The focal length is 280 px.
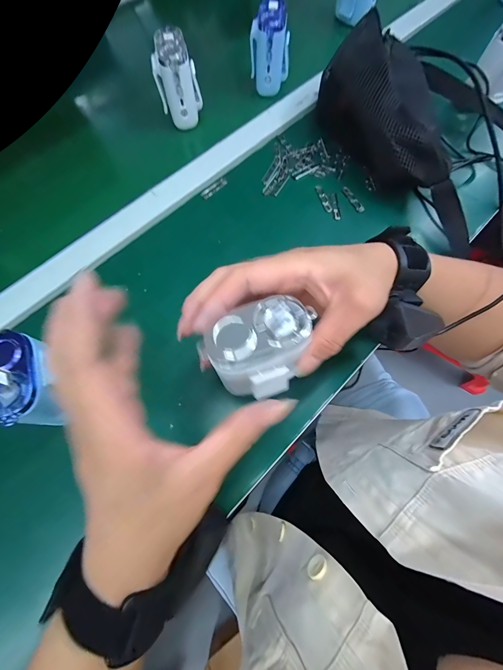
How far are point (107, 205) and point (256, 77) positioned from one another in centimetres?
43.0

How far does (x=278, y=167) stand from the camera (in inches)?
14.92

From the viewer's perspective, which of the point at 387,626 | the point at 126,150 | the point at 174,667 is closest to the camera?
the point at 387,626

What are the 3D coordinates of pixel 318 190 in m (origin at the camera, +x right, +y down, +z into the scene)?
(0.089, -0.192, 0.368)

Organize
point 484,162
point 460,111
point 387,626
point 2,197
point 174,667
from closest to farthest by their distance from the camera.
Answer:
point 387,626
point 484,162
point 460,111
point 2,197
point 174,667

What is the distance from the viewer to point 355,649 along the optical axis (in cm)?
14.8

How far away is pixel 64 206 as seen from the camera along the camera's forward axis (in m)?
0.618

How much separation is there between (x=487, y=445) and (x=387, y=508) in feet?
0.312

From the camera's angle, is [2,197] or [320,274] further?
[2,197]

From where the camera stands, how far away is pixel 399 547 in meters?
0.170

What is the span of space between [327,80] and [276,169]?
0.427 ft

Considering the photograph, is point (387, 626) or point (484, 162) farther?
point (484, 162)

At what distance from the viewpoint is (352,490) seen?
210 mm

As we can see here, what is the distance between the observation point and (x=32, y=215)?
0.591 metres

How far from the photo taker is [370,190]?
368mm

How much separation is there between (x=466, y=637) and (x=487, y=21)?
951mm

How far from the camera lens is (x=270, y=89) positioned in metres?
0.431

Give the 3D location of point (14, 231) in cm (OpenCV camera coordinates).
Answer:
(-49.1, -21.6, 57.6)

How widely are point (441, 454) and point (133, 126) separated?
0.784 metres

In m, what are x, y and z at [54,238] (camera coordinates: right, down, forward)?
(-0.442, -0.217, 0.623)

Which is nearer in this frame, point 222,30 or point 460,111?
point 460,111

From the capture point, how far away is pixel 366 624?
0.152 metres

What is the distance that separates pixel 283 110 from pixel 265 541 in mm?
569
